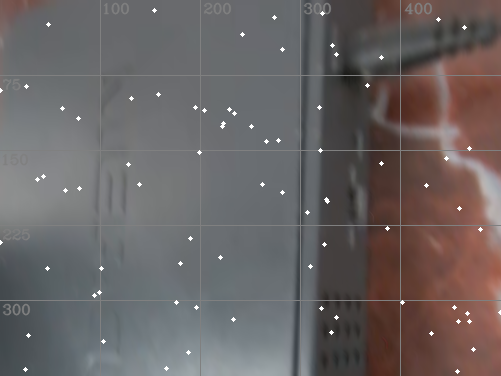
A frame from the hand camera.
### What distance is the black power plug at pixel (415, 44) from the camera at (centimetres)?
Close to 9.4 cm.

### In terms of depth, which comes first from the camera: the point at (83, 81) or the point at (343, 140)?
Pretty sure it's the point at (343, 140).

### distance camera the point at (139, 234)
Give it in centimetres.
About 10.8 cm from the camera.

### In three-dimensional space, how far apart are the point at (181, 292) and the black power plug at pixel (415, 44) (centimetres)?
Just about 5.9 cm.

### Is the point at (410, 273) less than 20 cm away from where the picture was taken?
yes

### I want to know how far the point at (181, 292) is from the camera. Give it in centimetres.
The camera is 9.8 cm from the point at (181, 292).

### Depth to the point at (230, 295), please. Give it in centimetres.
Somewhere near 9.2 cm.

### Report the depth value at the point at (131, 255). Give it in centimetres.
Depth: 10.8 cm.

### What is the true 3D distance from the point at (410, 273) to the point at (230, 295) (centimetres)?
I get 3.8 cm.

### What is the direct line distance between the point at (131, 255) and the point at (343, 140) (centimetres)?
4.8 cm or so.

